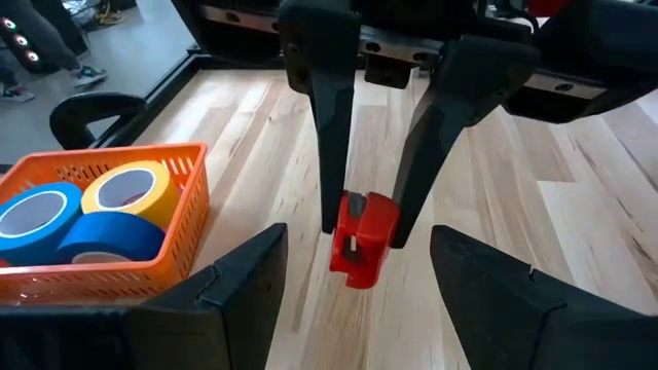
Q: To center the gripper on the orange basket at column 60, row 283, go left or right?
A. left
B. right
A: A
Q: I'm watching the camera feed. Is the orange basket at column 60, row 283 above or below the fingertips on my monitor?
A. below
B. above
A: A
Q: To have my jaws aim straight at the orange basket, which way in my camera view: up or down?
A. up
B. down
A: B
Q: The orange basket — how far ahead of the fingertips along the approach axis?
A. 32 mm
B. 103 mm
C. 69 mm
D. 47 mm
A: C
